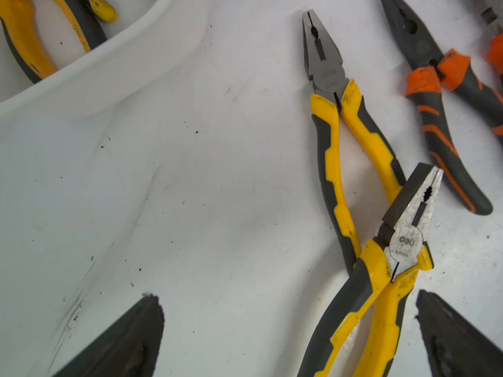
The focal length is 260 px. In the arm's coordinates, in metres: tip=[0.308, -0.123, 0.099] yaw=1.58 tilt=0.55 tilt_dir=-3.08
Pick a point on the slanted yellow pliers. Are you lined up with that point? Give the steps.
Slanted yellow pliers: pixel (381, 286)
Where the gripper would land: (285, 245)
Gap right in the image ~ 0.052 m
Gap up in the image ~ -0.012 m
Image right, in the arm's axes = (cos(yaw), sin(yaw)) = (cos(1.58), sin(1.58)) = (-0.009, 1.000)
Image up, in the arm's axes = (-sin(yaw), cos(yaw)) = (-1.000, -0.009)
Move = gap right * image right + gap up * image up = 0.052 * (-0.009, 1.000) + (-0.012) * (-1.000, -0.009) = (0.012, 0.052) m
Goal = tip + move = (0.308, -0.123) + (0.012, 0.052) = (0.320, -0.071) m
Distance to move = sqrt(0.012**2 + 0.052**2) = 0.053 m
Lined up (within 0.02 m)? 0.053 >= 0.02, so no
